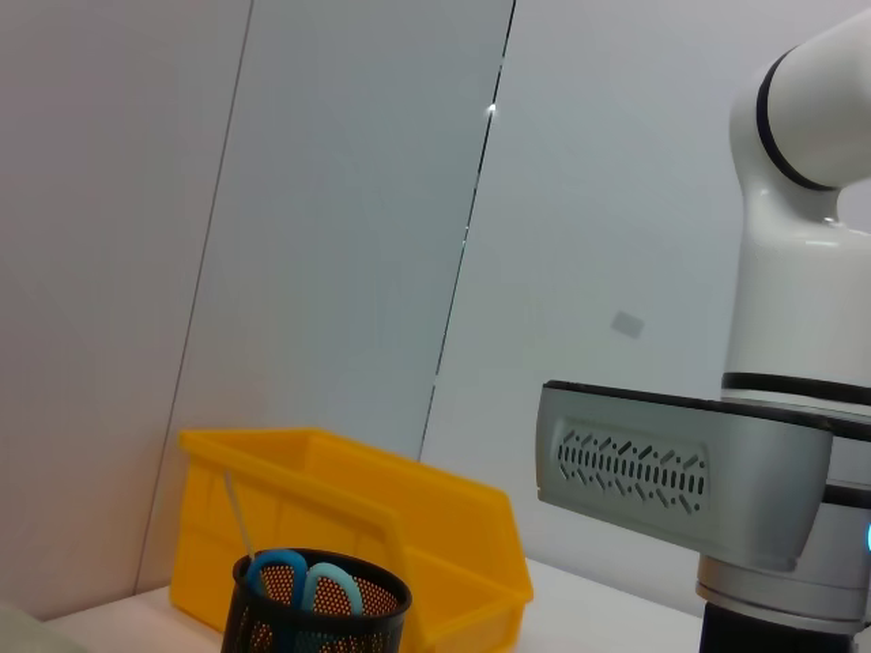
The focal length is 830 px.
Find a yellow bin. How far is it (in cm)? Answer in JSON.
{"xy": [313, 489], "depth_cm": 50.4}
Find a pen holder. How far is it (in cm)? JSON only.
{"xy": [264, 625], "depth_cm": 35.3}
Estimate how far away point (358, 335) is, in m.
0.786
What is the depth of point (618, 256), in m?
0.878
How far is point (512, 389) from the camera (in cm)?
91.6
